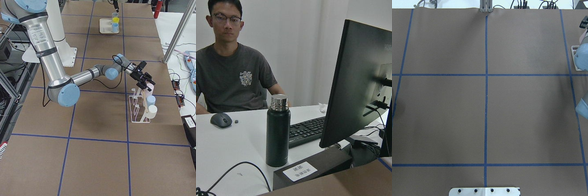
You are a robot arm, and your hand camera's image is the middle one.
Operator: Can you tell how far the monitor near 368,83 is from the camera? Measure in cm.
Robot: 59.1
Operator: How wide is the black bottle near 278,131 from the gripper's point of view? Measure in cm.
Robot: 6.7
Operator: What's the z-distance of the operator near 226,75 from the camera? Measure in cm.
Robot: 124.6
Operator: How far from the camera would you say the black bottle near 278,131 is? Measure in cm.
Robot: 60.6
